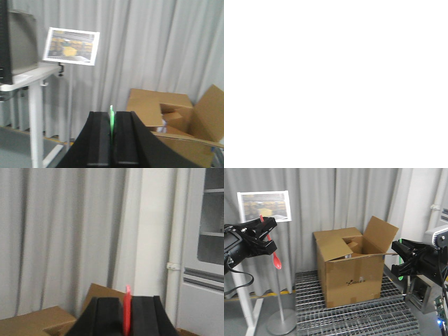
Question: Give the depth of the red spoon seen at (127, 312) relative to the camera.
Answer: 0.3 ft

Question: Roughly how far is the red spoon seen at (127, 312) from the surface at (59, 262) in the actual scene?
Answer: 4.8 ft

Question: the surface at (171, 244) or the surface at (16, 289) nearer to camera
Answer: the surface at (16, 289)

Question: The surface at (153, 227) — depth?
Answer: 5.7 ft

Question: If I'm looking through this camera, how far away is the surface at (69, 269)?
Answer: 5.1 ft

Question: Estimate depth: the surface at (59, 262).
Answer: 5.0 ft

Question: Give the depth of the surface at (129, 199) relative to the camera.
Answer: 5.3 ft

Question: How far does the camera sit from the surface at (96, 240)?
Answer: 5.2 ft

